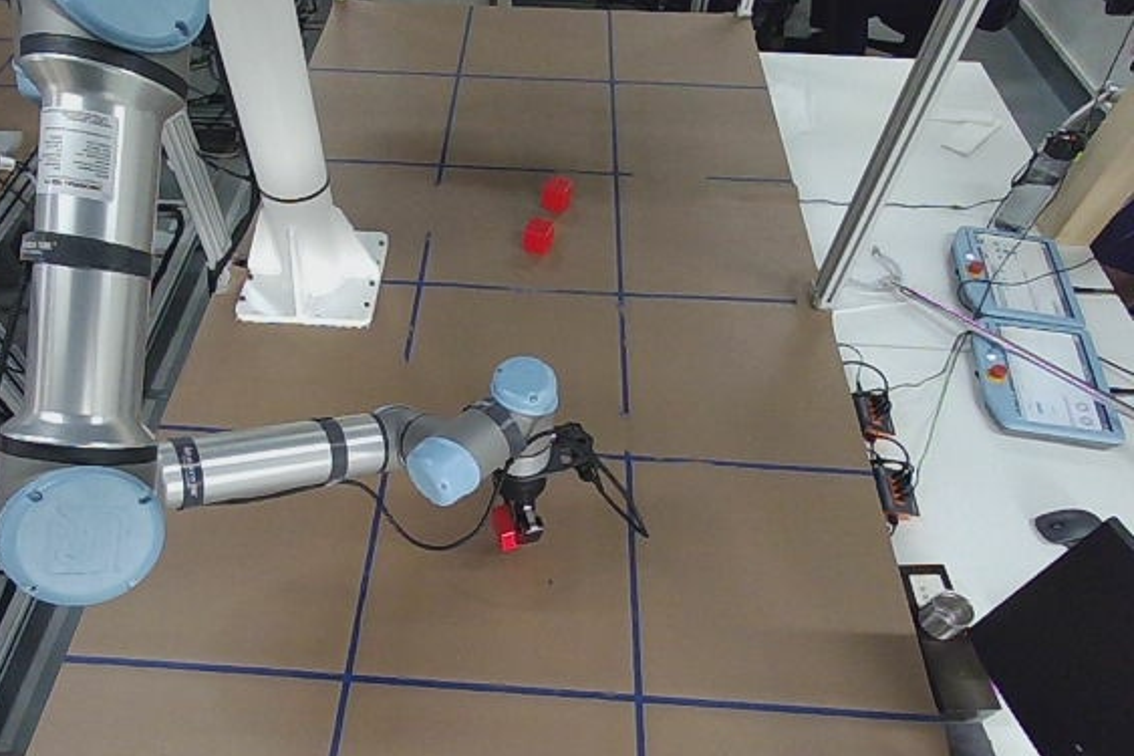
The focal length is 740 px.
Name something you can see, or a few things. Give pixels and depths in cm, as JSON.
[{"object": "black monitor", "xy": [1060, 656], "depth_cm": 85.9}, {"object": "orange connector modules", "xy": [893, 478], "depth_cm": 128.9}, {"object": "aluminium frame post", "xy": [937, 51], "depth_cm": 105.0}, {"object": "metal cup", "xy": [941, 617], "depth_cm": 108.4}, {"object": "black computer mouse", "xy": [1066, 527], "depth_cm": 125.9}, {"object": "reacher grabber stick", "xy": [897, 281], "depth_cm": 164.8}]
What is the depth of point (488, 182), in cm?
168.5
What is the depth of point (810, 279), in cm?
147.0
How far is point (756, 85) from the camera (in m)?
1.93
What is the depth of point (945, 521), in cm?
129.5
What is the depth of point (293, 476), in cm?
83.4
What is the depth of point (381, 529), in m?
1.16
